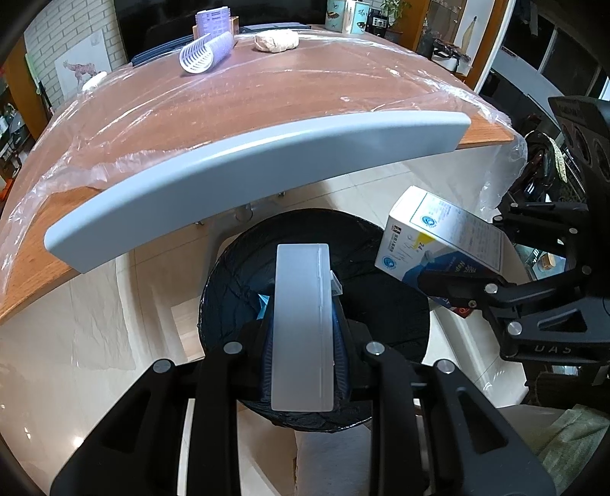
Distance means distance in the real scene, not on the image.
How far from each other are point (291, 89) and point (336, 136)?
0.09 meters

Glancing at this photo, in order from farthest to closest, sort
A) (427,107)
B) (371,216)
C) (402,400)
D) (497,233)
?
(371,216), (427,107), (497,233), (402,400)

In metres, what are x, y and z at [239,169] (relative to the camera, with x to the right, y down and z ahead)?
(-0.029, -0.036, 0.098)

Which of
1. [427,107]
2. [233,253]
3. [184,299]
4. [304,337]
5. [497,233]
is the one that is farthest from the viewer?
[184,299]

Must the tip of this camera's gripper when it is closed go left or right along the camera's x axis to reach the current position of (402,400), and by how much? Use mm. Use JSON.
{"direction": "right", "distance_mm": 28}

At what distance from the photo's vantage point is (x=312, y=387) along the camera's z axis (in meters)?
0.08

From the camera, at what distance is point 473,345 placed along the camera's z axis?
81.9cm

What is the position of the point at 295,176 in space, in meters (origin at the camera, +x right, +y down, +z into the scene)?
(-0.004, -0.038, 0.119)

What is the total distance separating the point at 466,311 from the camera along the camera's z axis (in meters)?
0.12

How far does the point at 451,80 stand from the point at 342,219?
0.29m

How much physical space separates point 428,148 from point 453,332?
101.9 centimetres

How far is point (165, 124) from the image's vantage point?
12.9 centimetres

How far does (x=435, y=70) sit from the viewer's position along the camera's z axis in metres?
0.24

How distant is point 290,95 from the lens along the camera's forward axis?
0.15m

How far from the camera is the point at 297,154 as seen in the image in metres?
0.11

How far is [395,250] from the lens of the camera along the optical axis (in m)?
0.13

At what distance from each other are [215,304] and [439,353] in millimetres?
1000

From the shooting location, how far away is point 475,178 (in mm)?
319

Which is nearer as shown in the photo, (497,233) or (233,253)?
(497,233)

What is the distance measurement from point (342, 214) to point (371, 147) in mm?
141

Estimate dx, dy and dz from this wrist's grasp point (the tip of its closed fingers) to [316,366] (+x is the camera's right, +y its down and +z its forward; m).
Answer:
(0.005, 0.012, -0.046)

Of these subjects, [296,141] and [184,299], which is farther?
[184,299]

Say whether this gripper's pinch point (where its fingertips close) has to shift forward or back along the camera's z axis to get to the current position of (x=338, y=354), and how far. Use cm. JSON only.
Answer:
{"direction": "back", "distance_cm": 4.9}

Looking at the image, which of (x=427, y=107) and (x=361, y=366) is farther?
(x=427, y=107)

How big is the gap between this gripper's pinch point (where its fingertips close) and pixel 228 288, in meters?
0.14

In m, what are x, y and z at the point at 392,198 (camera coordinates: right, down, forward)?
(0.467, -0.269, 1.147)

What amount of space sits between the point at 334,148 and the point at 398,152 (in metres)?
0.05
